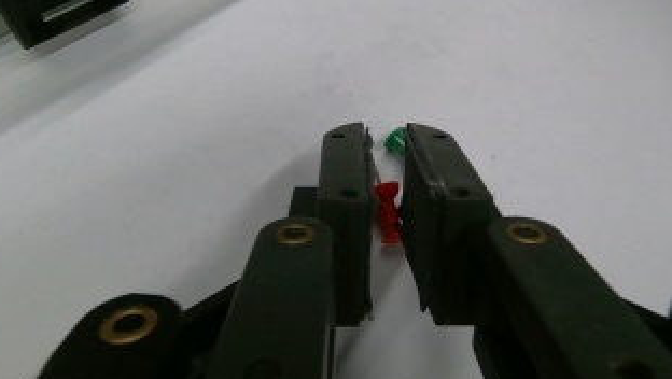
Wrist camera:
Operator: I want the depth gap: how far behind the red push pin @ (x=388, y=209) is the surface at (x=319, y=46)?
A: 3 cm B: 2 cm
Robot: A
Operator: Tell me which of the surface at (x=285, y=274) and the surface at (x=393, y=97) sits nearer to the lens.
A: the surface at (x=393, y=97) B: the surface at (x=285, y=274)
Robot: B
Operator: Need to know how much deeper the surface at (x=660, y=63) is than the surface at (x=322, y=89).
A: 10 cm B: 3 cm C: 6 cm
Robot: B
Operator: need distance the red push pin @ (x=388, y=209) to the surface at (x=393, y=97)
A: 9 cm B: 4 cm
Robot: B
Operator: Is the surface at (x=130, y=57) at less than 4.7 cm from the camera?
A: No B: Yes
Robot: A
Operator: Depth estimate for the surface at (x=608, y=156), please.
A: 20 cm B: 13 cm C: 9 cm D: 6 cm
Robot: B
